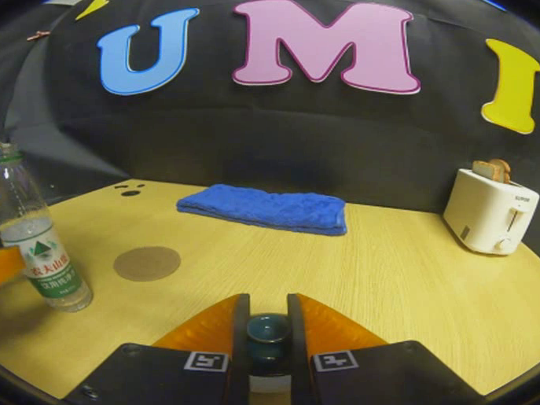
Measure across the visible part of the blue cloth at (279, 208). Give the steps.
Actual size ≈ 33.7 cm
Edge pixels: (182, 198), (343, 216)
Size in pixels = √((343 − 182)² + (216 − 198)²) = 162 px
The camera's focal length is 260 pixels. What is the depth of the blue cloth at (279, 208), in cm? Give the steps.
Distance = focal length × actual size ÷ size in pixels = 260 × 33.7 ÷ 162 = 54.1 cm
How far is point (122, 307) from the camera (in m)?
0.245
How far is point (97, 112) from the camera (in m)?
0.583
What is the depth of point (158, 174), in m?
0.712
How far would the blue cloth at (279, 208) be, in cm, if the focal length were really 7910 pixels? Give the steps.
Distance = focal length × actual size ÷ size in pixels = 7910 × 33.7 ÷ 162 = 1645.5 cm
